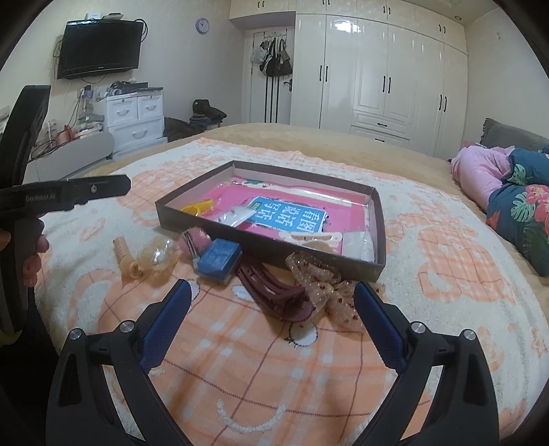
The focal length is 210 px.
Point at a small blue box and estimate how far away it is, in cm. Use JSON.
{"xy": [218, 263], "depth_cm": 18.9}
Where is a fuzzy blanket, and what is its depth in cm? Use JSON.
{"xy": [241, 377], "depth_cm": 11.8}
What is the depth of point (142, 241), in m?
0.240
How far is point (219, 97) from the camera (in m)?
2.481
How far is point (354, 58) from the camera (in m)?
1.789
